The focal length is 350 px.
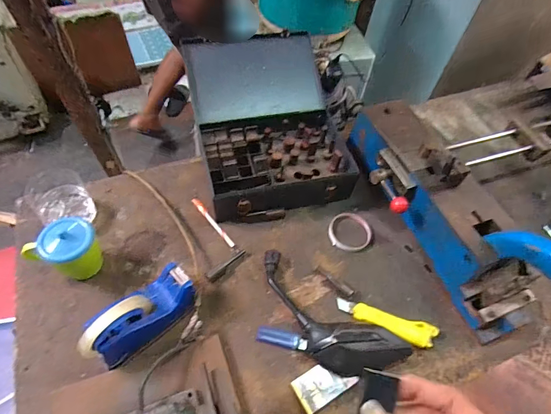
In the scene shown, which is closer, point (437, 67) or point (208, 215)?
point (208, 215)

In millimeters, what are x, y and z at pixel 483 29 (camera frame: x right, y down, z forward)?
(633, -540, 1053)

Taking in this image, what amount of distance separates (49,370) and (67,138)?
151.0 cm

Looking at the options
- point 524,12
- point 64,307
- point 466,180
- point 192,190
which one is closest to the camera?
point 64,307

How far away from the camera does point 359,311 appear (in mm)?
588

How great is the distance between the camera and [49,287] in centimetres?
57.6

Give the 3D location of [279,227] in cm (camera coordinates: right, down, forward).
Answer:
(0.7, 3.9, 67.8)

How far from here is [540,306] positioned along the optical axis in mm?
631

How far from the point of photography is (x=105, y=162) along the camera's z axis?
1.149m

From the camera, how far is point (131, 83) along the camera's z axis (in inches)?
77.17

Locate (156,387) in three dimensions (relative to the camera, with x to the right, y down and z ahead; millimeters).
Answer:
(-163, 248, 477)

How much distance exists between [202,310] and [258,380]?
14.1 cm

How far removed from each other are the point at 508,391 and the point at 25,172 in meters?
2.244

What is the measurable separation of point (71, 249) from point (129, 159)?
141.5 centimetres

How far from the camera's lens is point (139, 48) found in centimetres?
208.7

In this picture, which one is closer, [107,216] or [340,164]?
[107,216]

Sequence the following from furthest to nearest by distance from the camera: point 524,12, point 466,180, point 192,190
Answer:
point 524,12
point 192,190
point 466,180

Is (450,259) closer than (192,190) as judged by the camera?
Yes

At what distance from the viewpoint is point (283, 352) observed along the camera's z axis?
549mm

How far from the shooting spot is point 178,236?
651 millimetres

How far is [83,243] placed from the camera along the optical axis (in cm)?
52.7

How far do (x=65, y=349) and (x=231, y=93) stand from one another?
57.4cm

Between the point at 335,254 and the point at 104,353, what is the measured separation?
1.339 feet
